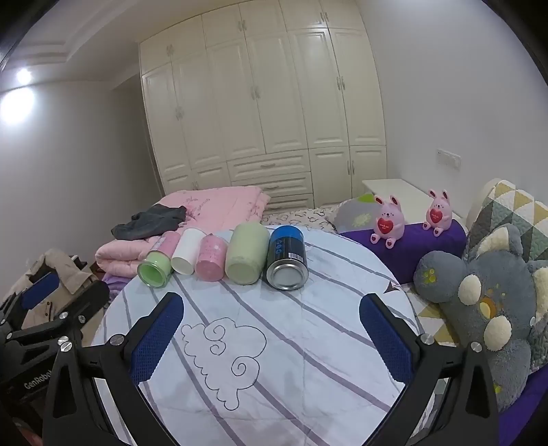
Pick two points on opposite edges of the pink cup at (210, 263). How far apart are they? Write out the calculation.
Real span: about 8.9 cm
Opposite edges: (208, 281), (214, 235)
Apparent span = sqrt((214 - 208)^2 + (281 - 235)^2) = 46 px
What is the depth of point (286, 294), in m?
0.32
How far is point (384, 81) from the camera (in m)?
1.30
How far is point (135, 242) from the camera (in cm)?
95.7
